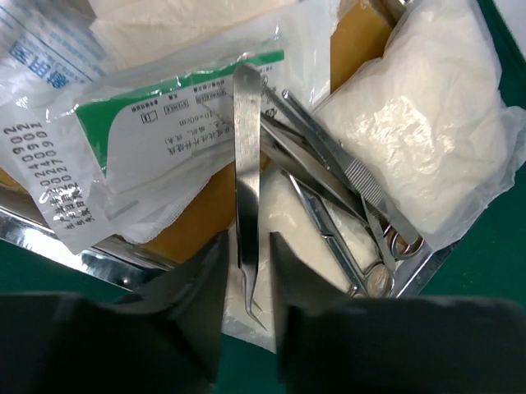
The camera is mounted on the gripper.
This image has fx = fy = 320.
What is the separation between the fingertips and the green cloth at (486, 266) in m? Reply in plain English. roughly 0.201 m
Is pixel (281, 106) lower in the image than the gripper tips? No.
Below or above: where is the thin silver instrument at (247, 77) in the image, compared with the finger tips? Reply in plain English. In the image, the thin silver instrument at (247, 77) is above the finger tips.
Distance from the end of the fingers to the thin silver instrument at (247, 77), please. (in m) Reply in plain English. 0.071 m, roughly.
